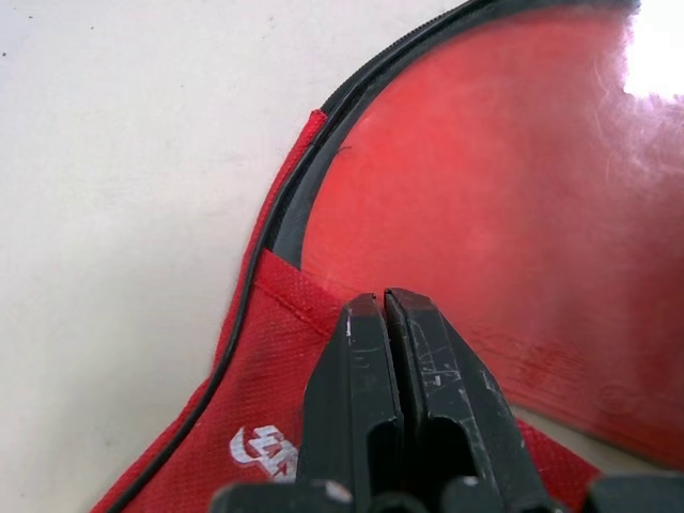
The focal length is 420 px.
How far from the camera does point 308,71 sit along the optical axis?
5.44 inches

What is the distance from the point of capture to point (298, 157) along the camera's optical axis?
123 mm

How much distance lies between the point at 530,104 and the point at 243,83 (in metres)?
0.09

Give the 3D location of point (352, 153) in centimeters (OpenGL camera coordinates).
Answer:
(0.3, 3.1, -12.2)

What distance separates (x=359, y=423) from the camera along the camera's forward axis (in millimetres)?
60

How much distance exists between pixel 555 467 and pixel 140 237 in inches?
4.73

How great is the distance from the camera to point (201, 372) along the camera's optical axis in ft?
0.35

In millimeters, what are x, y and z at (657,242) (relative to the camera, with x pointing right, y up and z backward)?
(79, 5, -104)

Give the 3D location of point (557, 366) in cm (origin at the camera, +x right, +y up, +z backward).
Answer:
(5.0, -2.4, -9.8)

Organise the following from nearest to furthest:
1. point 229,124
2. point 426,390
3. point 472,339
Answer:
point 426,390 < point 472,339 < point 229,124

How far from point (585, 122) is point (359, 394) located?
0.341ft

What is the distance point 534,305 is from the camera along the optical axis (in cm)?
10.3

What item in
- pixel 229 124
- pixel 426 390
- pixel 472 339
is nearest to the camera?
pixel 426 390

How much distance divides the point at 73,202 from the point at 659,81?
0.588 ft

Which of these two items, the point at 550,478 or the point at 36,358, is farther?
the point at 36,358

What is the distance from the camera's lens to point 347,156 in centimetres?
12.2

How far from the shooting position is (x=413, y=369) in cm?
6.9

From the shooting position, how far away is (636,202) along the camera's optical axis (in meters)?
0.11

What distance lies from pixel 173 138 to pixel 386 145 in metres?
0.07

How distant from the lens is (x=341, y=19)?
144 millimetres

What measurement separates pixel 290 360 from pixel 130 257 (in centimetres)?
6.1

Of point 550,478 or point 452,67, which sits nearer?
point 550,478

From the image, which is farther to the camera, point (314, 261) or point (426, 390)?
point (314, 261)
